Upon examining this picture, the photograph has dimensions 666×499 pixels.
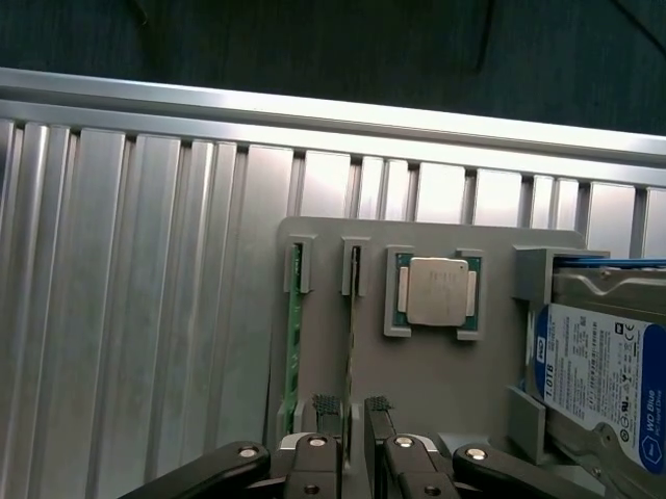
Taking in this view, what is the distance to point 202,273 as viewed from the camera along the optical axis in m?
0.280

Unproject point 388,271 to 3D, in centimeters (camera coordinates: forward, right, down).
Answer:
(26.6, 3.7, 1.1)

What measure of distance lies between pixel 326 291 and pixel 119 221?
0.151 metres

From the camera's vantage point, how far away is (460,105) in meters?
1.148

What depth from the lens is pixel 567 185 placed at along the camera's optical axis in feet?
0.929

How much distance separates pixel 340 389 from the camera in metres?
0.272

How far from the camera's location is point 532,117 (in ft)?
3.785

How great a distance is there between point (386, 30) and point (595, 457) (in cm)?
120.3

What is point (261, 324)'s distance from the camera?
279 mm

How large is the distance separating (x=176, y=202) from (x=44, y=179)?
3.71 inches

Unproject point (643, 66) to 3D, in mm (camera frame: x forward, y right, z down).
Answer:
(1166, 896, -542)

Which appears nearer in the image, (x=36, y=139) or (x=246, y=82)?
(x=36, y=139)

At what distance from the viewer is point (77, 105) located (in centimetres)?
28.5

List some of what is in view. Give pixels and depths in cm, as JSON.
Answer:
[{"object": "blue-white label", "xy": [605, 379], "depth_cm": 18.9}, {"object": "silver processor chip", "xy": [437, 292], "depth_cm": 26.1}, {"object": "slatted metal table", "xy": [134, 313], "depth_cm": 27.9}, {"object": "grey holder tray", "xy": [437, 384], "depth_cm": 27.3}]

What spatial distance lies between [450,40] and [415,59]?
116 mm

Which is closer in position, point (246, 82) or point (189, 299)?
point (189, 299)

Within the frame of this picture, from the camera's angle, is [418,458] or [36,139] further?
[36,139]

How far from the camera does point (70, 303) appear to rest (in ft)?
0.917
